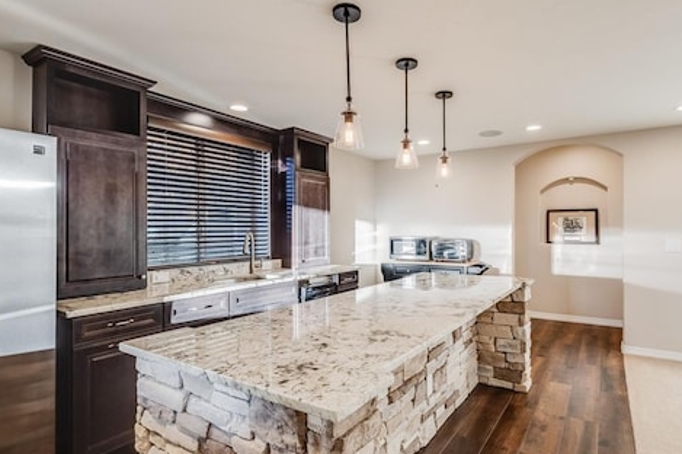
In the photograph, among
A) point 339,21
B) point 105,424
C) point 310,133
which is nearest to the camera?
point 339,21

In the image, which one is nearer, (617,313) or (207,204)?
(207,204)

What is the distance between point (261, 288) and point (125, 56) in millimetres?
1877

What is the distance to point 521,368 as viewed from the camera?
2.97 metres

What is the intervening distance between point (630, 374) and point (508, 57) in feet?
10.2

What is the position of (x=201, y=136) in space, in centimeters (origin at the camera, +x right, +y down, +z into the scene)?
(-122, -81, 352)

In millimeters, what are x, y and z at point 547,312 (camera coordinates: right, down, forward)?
(3064, 1254, 5300)

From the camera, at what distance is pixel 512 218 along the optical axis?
4.82 meters

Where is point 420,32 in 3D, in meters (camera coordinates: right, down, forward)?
(0.45, -1.06, 2.03)

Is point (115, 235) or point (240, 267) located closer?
point (115, 235)

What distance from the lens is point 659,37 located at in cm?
196

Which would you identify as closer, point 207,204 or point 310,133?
point 207,204

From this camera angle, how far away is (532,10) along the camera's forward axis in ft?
5.84

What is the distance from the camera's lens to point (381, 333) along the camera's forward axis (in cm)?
151

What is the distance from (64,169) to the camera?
242cm

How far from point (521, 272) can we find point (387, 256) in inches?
80.3

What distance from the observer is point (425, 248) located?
16.6ft

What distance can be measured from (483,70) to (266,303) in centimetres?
248

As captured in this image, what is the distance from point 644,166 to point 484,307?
11.0ft

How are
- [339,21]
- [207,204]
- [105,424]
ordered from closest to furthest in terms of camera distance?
[339,21] → [105,424] → [207,204]

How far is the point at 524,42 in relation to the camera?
2098 millimetres

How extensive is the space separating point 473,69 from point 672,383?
10.7 feet

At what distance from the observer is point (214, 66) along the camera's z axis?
2.59m
